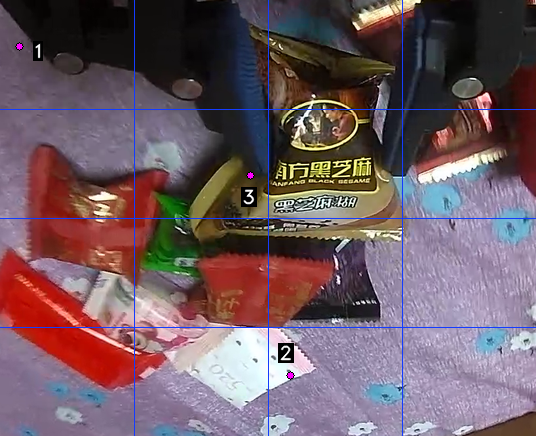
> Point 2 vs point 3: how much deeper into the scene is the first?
0.092 metres behind.
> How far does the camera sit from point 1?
0.136 metres from the camera.
